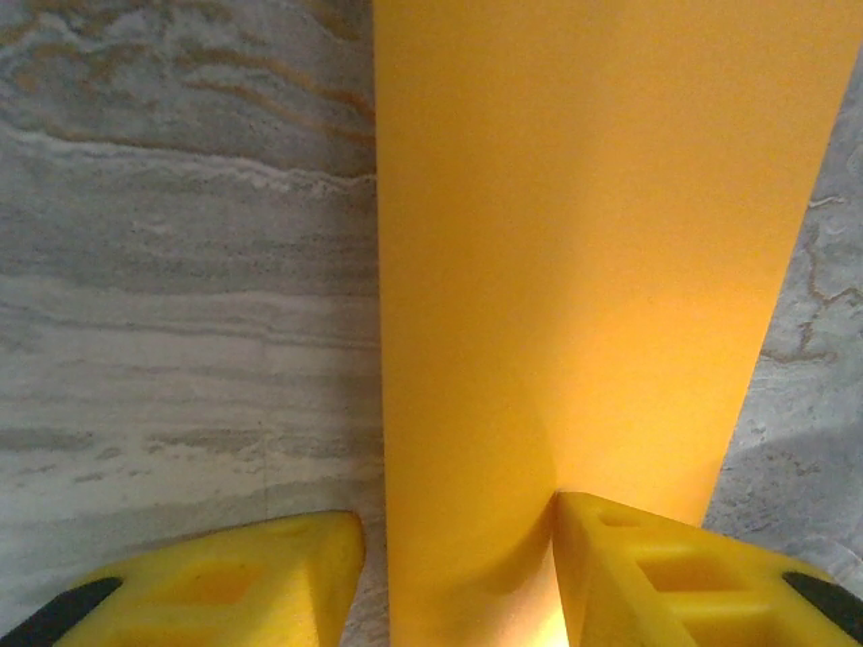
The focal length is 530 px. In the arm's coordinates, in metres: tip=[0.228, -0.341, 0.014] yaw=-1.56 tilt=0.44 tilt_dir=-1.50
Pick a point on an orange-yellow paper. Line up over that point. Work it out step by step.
Orange-yellow paper: at (598, 165)
Spot straight below the gripper: (445, 523)
Error right in the image ≈ 0.026 m
Error up in the image ≈ 0.059 m
Image right, in the arm's axes = (cos(yaw), sin(yaw)) = (cos(-1.56), sin(-1.56)) = (0.011, -1.000)
Image up, in the arm's axes = (-sin(yaw), cos(yaw)) = (1.000, 0.011)
Move = error right · image right + error up · image up = 0.026 · (0.011, -1.000) + 0.059 · (1.000, 0.011) = (0.059, -0.025) m
Goal = tip + move = (0.228, -0.341) + (0.059, -0.025) = (0.287, -0.366) m
Distance to move = √(0.059² + (-0.025)²) = 0.064 m
Lined up before moving (within 0.02 m)? 0.064 ≥ 0.02, so no
